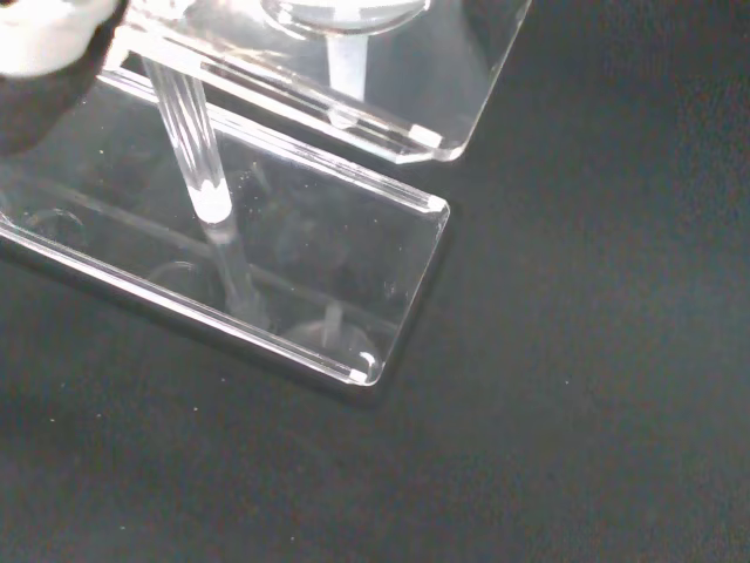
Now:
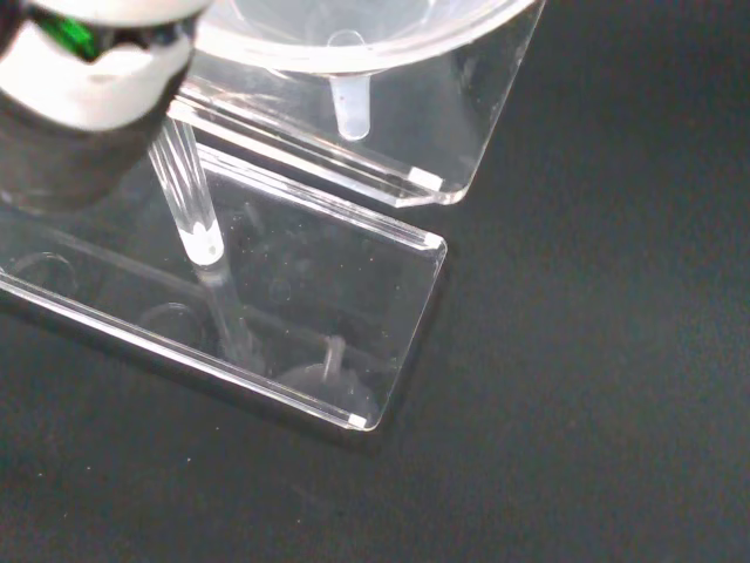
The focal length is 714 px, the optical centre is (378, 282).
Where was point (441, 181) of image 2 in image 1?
[440, 138]
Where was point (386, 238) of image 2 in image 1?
[390, 200]
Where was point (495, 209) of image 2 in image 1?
[498, 174]
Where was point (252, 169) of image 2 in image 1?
[261, 130]
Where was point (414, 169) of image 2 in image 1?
[414, 126]
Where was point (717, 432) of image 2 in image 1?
[707, 395]
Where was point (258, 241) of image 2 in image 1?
[265, 200]
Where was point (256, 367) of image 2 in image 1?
[261, 323]
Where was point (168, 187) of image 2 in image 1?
[178, 145]
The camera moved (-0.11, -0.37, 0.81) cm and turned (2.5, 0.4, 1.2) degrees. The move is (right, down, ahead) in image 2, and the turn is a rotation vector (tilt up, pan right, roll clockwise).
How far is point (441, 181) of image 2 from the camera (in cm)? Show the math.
Same point in image 1: (440, 138)
Lens distortion: small
With the camera's turn undone = (440, 138) rotated by (-2.5, -0.4, -1.2) degrees = (432, 169)
Shift in y = 169 - 181 = -12 px
Pixels from centre = 169 - 282 = -113 px
Depth = (focal length × move down - pixels from centre × move ahead) / shift = (714 × (-0.37) - (-113) × 0.81) / (-12) = (-264.18 - (-91.53)) / (-12) = -172.65 / (-12) = 14.4 cm
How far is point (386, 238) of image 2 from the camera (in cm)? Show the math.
Same point in image 1: (390, 200)
Lens distortion: small
With the camera's turn undone = (390, 200) rotated by (-2.5, -0.4, -1.2) degrees = (384, 231)
Shift in y = 231 - 238 = -7 px, too small to triangulate
Depth by eye ≈ 33.1 cm
